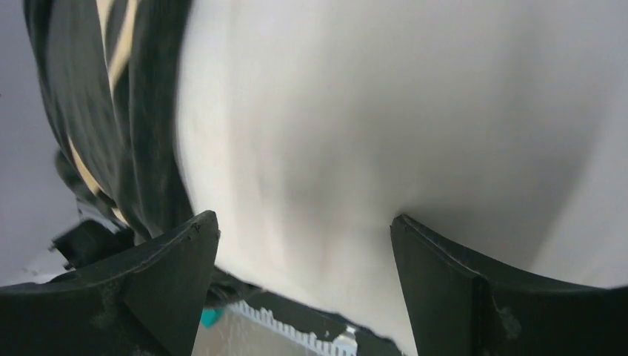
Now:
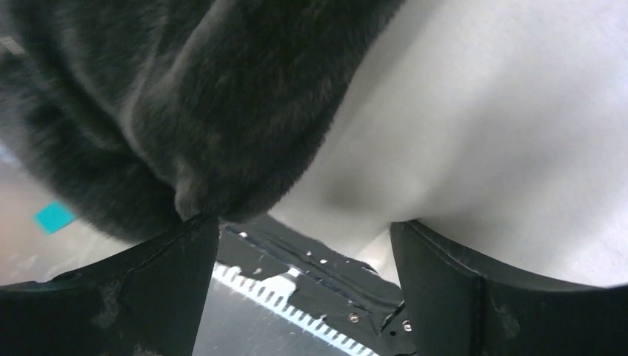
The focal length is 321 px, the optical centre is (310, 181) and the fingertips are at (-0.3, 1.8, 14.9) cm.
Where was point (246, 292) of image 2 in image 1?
[328, 354]
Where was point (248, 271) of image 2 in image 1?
[321, 335]
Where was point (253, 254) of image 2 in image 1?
[319, 319]
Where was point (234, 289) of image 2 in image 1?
[319, 353]
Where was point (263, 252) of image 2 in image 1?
[324, 317]
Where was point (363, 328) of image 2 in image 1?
out of view
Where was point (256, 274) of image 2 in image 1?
[327, 337]
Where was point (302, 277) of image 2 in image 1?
[358, 333]
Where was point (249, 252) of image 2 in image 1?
[316, 318]
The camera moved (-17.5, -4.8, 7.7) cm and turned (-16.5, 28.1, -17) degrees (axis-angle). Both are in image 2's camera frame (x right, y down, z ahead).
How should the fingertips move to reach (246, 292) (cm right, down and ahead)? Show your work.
In image 1: (328, 354)
Lens distortion: small
Corrected for the turn = (328, 354) rotated by (16.5, -28.1, 17) degrees = (128, 236)
Shift in x = 128 - 246 = -118 px
Pixels from centre = 128 - 310 = -182 px
Depth = (focal length × move right - pixels from centre × move ahead) / shift = (321 × (-17.5) - (-182) × 7.7) / (-118) = (-5617.5 - (-1401.4)) / (-118) = -4216.1 / (-118) = 35.7 cm
Right of the camera = (x - centre x) × depth / focal length = (246 - 310) × 35.7 / 321 = -7.1 cm
Down from the camera = (y - centre y) × depth / focal length = (292 - 181) × 35.7 / 321 = 12.3 cm
Offset = (right, down, depth) - fingertips = (-7.1, 12.3, 35.7) - (-0.3, 1.8, 14.9) = (-6.8, 10.5, 20.8) cm
Is that point where the fingertips would close? no
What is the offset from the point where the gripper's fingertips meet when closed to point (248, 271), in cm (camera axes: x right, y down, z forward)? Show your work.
In image 1: (321, 335)
Lens distortion: small
Corrected for the turn = (321, 335) rotated by (16.5, -28.1, 17) degrees = (124, 217)
Shift in x = 124 - 248 = -124 px
Pixels from centre = 124 - 310 = -186 px
Depth = (focal length × move right - pixels from centre × move ahead) / shift = (321 × (-17.5) - (-186) × 7.7) / (-124) = (-5617.5 - (-1432.2)) / (-124) = -4185.3 / (-124) = 33.8 cm
Right of the camera = (x - centre x) × depth / focal length = (248 - 310) × 33.8 / 321 = -6.5 cm
Down from the camera = (y - centre y) × depth / focal length = (271 - 181) × 33.8 / 321 = 9.5 cm
Offset = (right, down, depth) - fingertips = (-6.5, 9.5, 33.8) - (-0.3, 1.8, 14.9) = (-6.2, 7.7, 18.9) cm
Is that point where the fingertips would close? no
